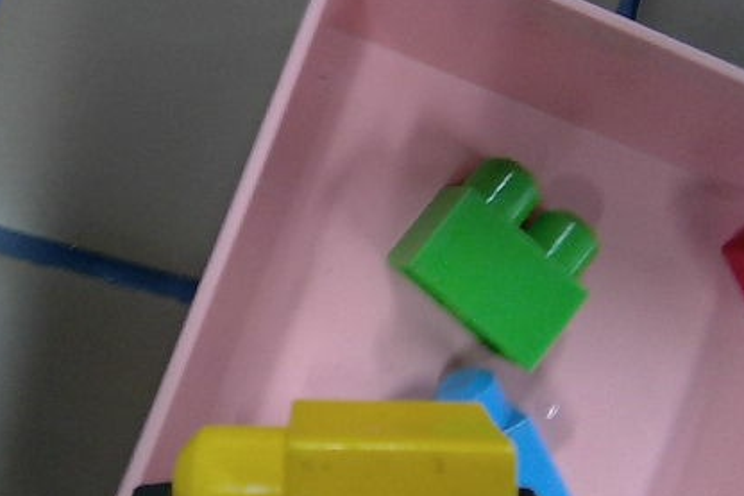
Would the green block at pixel (x=499, y=269) get closer to the centre if the camera's view shifted left?
Answer:
no
After the wrist spins the camera 180 degrees about its viewing axis, where does the green block at pixel (x=499, y=269) appear, left or right?
Answer:
left
